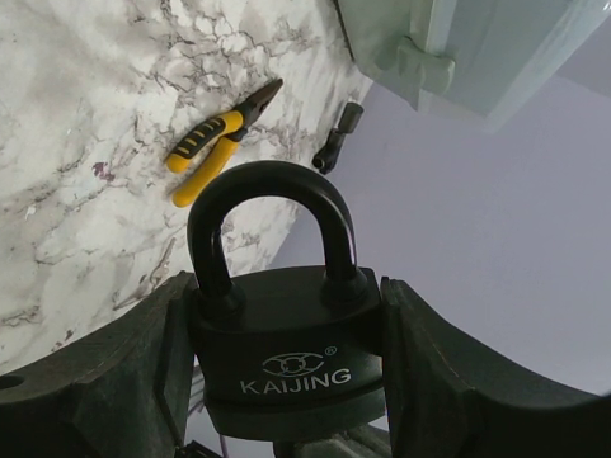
depth separation the spot at pixel (108,433) to the spot at pixel (154,122): 23.4 cm.
the spot at pixel (244,254) minus the black padlock seen at (283,359) depth: 53.9 cm.
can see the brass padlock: No.
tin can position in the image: Not in view.
